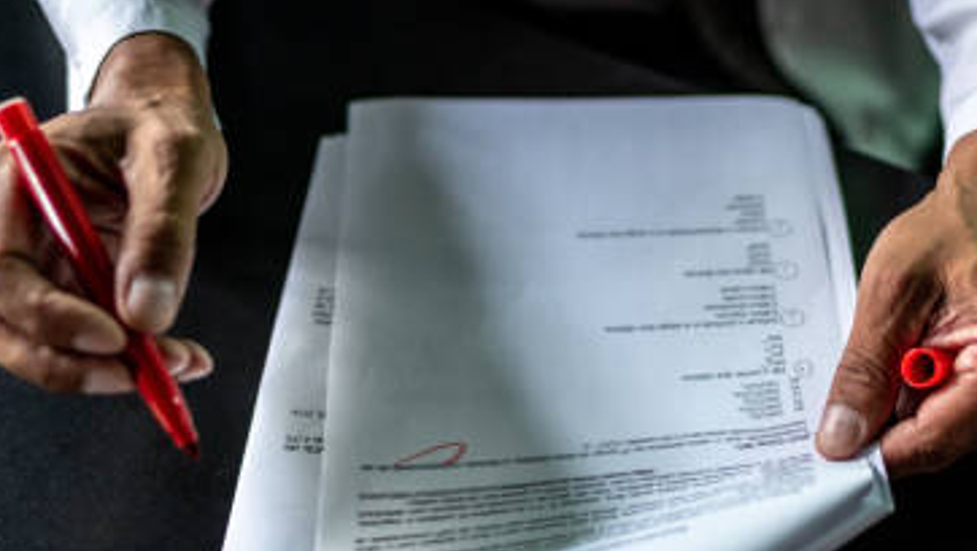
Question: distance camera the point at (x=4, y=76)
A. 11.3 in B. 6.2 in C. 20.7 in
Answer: C

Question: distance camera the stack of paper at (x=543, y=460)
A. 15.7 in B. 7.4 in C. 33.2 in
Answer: A

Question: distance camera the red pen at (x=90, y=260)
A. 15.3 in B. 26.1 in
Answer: A

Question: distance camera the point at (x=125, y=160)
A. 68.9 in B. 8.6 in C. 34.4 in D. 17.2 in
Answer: D

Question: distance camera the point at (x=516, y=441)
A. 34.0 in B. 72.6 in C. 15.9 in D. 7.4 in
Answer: C

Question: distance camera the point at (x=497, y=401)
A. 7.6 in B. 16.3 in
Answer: B

